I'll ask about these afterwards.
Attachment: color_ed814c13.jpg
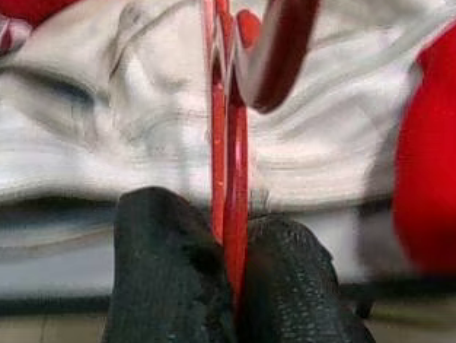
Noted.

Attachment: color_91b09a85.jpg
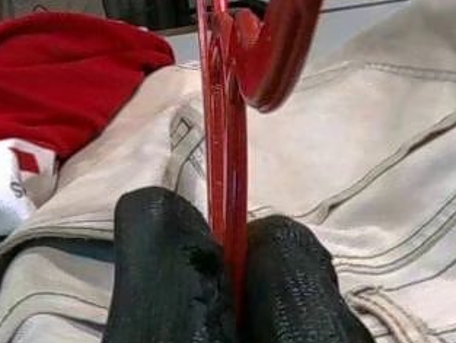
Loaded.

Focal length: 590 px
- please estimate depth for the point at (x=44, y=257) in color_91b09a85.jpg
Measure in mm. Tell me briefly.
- Depth: 205 millimeters.
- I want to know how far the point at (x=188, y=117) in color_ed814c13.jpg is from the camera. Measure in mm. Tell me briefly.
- Estimated at 292 millimeters.
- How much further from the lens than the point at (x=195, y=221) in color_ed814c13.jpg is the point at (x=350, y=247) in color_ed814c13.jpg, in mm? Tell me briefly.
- by 181 millimeters
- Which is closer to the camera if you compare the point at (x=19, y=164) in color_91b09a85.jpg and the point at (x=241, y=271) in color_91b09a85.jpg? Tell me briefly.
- The point at (x=241, y=271) in color_91b09a85.jpg, I think.
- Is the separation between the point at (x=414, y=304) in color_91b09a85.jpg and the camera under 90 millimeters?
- no
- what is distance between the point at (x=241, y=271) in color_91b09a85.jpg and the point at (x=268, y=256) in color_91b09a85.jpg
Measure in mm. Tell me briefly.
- About 6 millimeters, straight-line.
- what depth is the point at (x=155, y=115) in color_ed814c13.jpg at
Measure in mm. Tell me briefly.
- The depth is 294 millimeters.
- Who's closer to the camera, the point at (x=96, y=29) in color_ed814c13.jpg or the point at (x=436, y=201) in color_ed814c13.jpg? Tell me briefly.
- The point at (x=436, y=201) in color_ed814c13.jpg.
